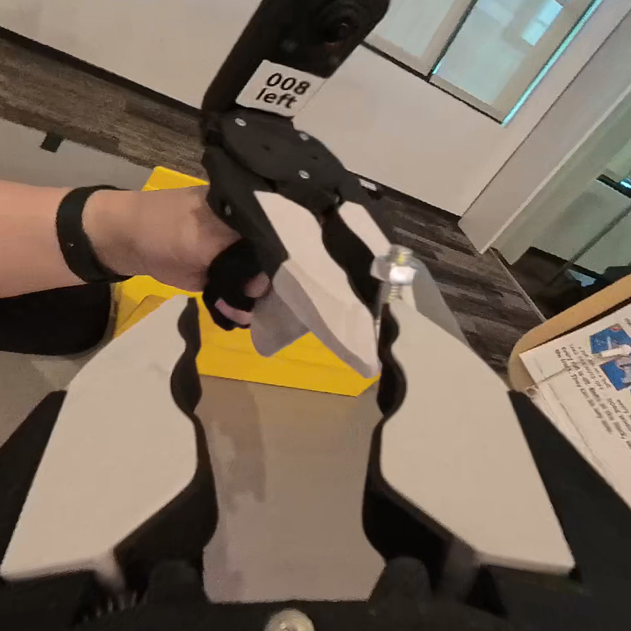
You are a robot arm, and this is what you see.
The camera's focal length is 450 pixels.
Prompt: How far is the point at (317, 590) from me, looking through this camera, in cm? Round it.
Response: 36 centimetres or so.

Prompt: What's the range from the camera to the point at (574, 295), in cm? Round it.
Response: Close to 346 centimetres.

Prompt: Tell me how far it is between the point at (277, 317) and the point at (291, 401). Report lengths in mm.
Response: Straight line: 303 millimetres.

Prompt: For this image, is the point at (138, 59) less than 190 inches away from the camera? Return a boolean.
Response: true

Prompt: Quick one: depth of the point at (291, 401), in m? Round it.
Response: The camera is 0.49 metres from the point at (291, 401).

